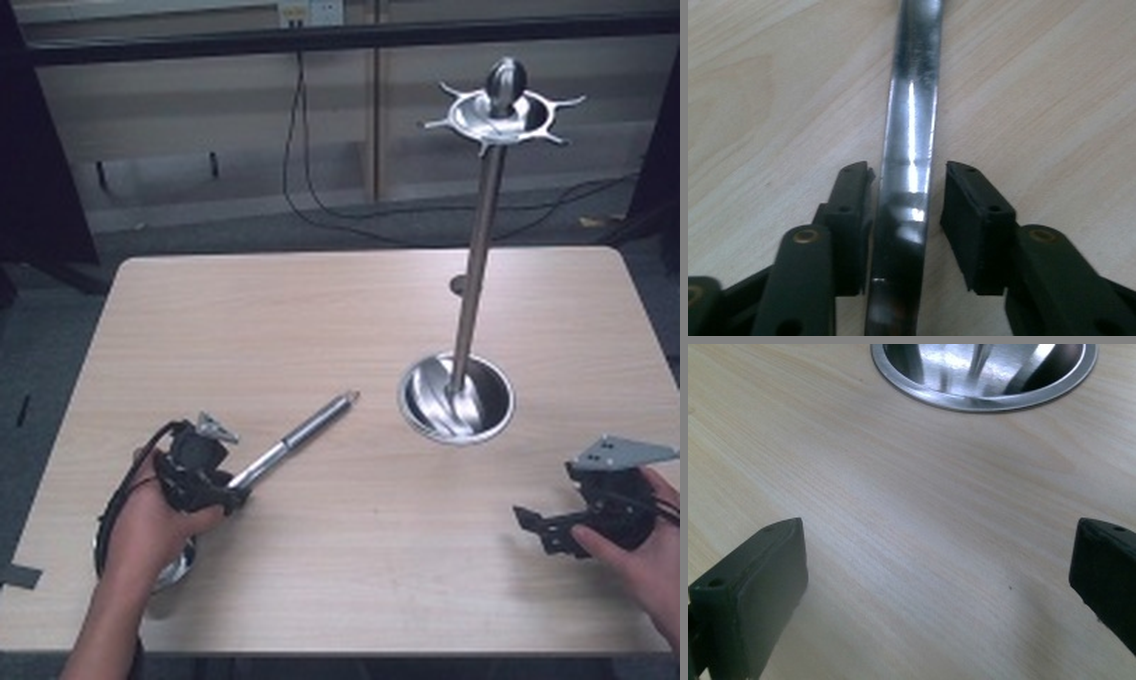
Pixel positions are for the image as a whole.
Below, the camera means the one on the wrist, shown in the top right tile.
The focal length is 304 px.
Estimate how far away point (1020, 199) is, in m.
0.11
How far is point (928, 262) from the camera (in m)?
0.11
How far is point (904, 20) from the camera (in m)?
0.12
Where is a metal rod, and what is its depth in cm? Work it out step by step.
Pixel: (908, 132)
Endpoints: (883, 165), (930, 170)
Span in pixels = √((930 - 883)² + (170 - 165)²) = 47 px
Real span ≈ 1.4 cm
Depth = focal length · real span / span in pixels = 304 · 1.4 / 47 = 9.1 cm
